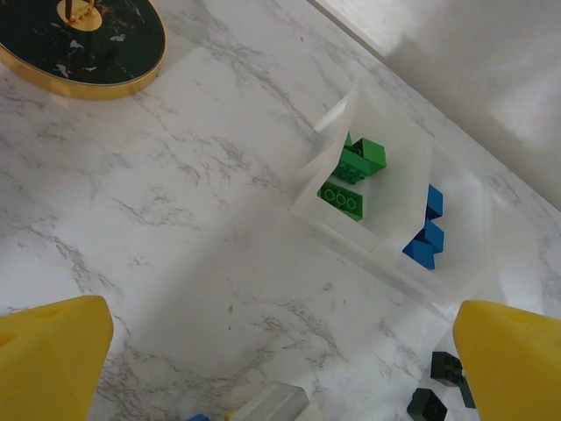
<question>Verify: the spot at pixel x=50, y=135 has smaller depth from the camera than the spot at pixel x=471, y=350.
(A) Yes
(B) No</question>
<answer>B</answer>
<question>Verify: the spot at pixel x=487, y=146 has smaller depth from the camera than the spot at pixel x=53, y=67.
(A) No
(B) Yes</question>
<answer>A</answer>
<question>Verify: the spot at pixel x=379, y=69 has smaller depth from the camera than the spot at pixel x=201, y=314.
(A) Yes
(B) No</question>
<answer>B</answer>
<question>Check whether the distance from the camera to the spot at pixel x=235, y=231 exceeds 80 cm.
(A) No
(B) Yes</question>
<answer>A</answer>
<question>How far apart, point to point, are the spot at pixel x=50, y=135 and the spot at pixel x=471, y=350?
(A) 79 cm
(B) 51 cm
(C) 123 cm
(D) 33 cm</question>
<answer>D</answer>
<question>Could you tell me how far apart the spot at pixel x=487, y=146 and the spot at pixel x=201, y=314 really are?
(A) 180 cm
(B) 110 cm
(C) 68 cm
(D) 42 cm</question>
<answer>C</answer>
